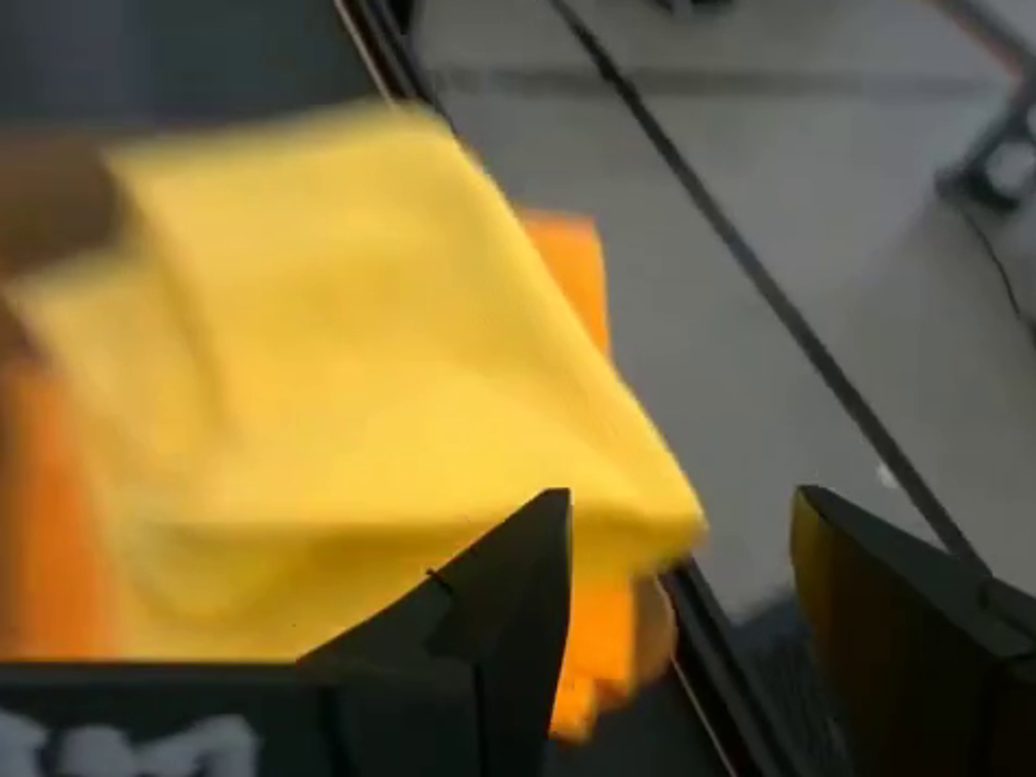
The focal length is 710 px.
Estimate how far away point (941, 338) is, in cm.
202.1
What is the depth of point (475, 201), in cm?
25.9
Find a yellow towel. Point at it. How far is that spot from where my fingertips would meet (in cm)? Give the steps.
Where the fingertips would meet: pixel (678, 516), depth ≈ 10.9 cm
Yellow towel: pixel (336, 371), depth ≈ 21.3 cm
Forward = object depth − fingertip depth = 21.3 − 10.9 = 10.4 cm
Right of the fingertips ≈ -9.3 cm
Down from the fingertips ≈ -2.6 cm
Total distance = √(forward² + right² + down²) = √(10.4² + (-9.3)² + (-2.6)²) = 14.2 cm
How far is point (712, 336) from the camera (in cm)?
176.4
